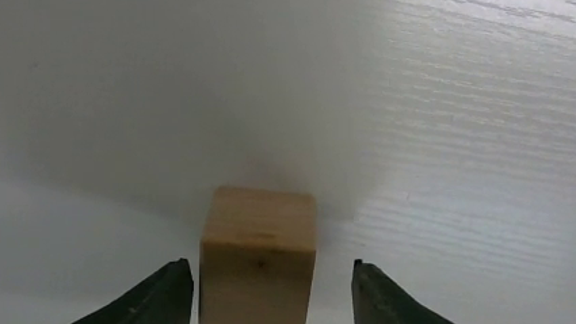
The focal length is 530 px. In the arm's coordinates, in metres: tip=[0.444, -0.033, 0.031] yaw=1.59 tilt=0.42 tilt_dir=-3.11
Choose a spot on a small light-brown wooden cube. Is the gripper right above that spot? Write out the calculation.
Small light-brown wooden cube: pixel (256, 259)
Where the gripper would land: (269, 271)
Error right in the picture ~ -0.003 m
Error up in the picture ~ 0.012 m
Picture right, in the arm's axes = (cos(yaw), sin(yaw)) = (cos(1.59), sin(1.59)) = (-0.019, 1.000)
Picture up, in the arm's axes = (-sin(yaw), cos(yaw)) = (-1.000, -0.019)
Move = error right * picture right + error up * picture up = -0.003 * (-0.019, 1.000) + 0.012 * (-1.000, -0.019) = (-0.012, -0.003) m
Target = tip + move = (0.444, -0.033) + (-0.012, -0.003) = (0.432, -0.036) m
Length of the move = sqrt((-0.012)**2 + (-0.003)**2) = 0.012 m
Lined up (within 0.02 m)? 0.012 < 0.02, so yes
